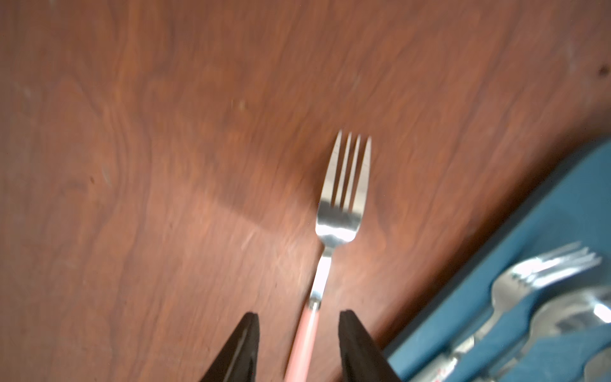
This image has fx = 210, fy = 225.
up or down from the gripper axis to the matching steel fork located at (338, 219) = up
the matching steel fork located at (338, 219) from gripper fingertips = 1.8 in
